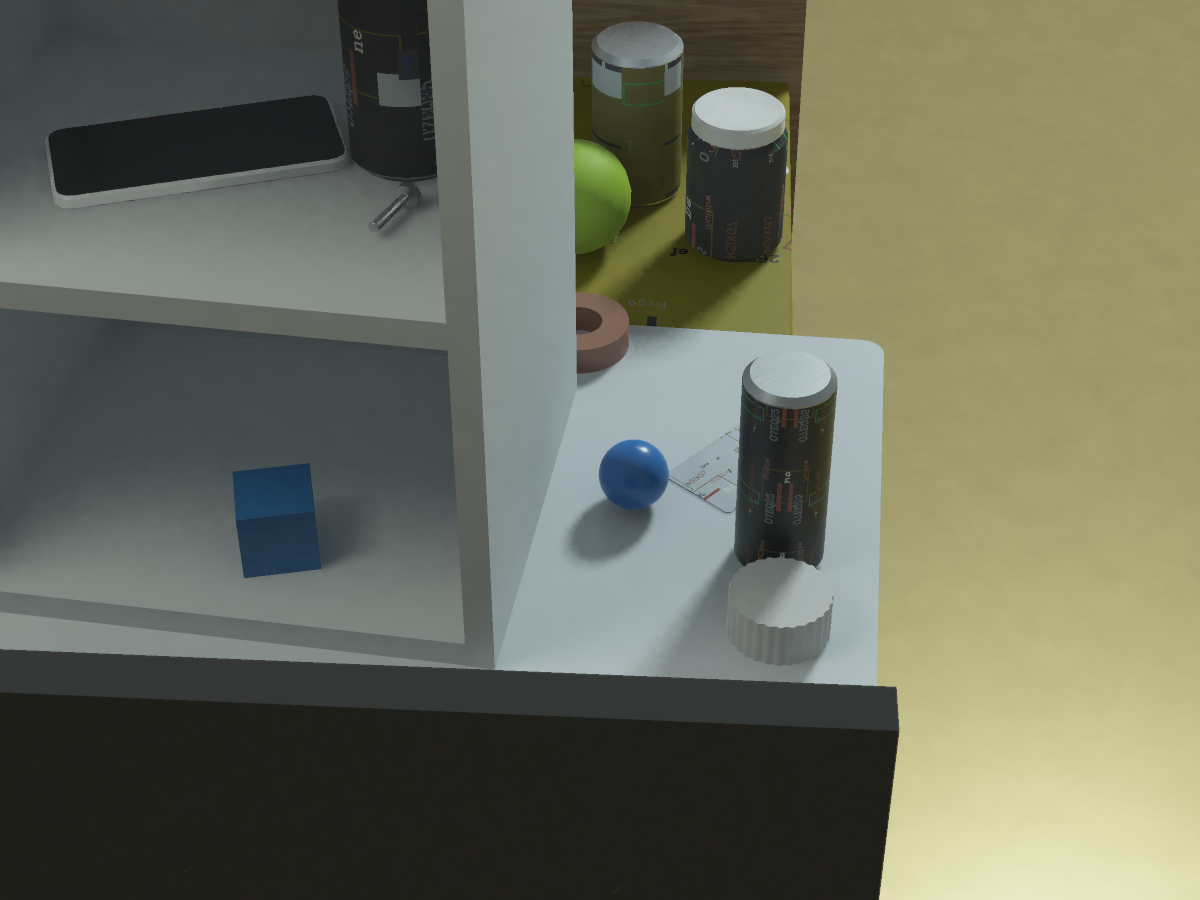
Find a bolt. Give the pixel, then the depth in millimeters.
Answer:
(403, 200), 1116 millimeters

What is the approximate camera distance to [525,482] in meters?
1.225

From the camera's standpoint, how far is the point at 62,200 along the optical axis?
1.123 meters

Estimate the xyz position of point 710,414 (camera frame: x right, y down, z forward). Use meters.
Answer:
(0.071, -0.023, 1.369)

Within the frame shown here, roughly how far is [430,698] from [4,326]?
2.125 feet

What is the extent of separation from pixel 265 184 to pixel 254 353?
265 mm

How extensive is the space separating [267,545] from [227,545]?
0.046 metres

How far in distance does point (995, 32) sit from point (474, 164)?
2.833 metres

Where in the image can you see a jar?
[736, 174]

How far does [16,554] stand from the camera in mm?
1239

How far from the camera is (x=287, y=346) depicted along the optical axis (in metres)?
1.402

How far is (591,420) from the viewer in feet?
4.478

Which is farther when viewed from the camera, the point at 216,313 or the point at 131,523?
the point at 131,523

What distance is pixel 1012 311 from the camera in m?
2.997

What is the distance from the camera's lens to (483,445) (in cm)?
108.7

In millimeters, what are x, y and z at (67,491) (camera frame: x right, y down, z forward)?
(-323, 25, 1284)

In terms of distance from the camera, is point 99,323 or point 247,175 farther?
point 99,323

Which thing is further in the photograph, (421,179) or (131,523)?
(131,523)

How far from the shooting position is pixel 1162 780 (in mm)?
2296
